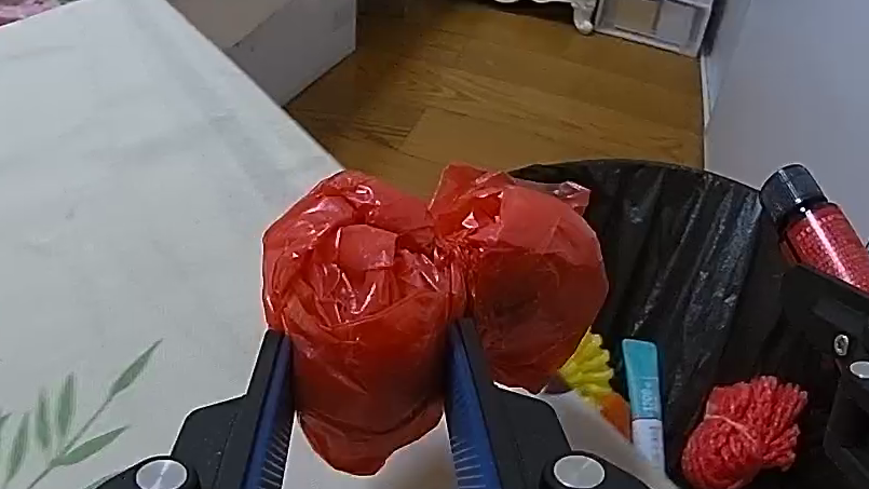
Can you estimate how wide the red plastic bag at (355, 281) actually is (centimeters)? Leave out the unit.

2.9

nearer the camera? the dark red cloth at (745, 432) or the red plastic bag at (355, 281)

red plastic bag

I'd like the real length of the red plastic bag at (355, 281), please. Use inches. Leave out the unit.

2.0

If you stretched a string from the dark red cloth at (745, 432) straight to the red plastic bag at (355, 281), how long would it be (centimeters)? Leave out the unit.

29.2

